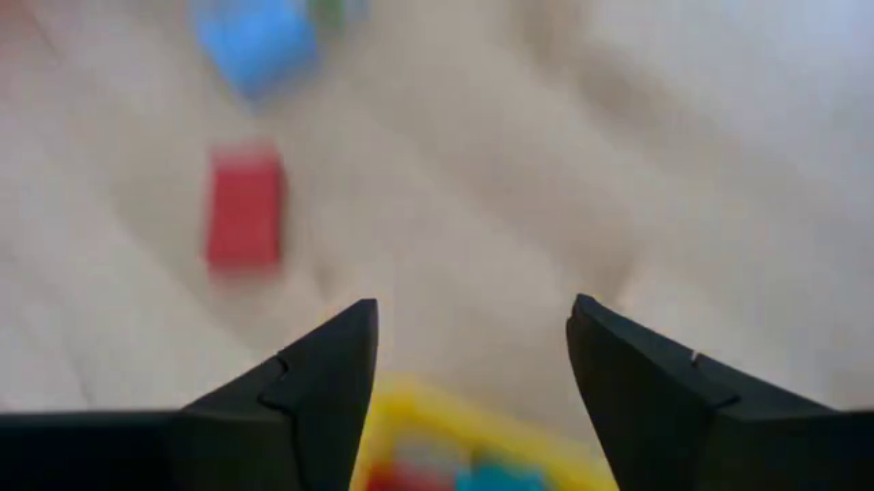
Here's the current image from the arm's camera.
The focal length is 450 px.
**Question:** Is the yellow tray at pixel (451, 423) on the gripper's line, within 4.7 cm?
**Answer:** no

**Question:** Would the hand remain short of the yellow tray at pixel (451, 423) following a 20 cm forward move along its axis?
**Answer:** no

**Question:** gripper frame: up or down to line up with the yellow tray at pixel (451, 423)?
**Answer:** down

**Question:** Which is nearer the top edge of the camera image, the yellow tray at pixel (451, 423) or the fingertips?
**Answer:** the fingertips

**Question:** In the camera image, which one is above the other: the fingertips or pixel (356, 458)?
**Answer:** the fingertips

